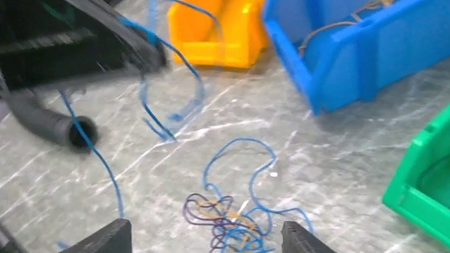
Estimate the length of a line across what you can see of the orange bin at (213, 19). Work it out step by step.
Physical span: about 12.7 cm
Edges: (168, 19), (262, 21)
Span in the image = sqrt((262 - 168)^2 + (21 - 19)^2) = 94 px
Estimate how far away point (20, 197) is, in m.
0.566
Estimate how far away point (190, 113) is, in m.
0.514
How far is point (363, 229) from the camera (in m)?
0.364
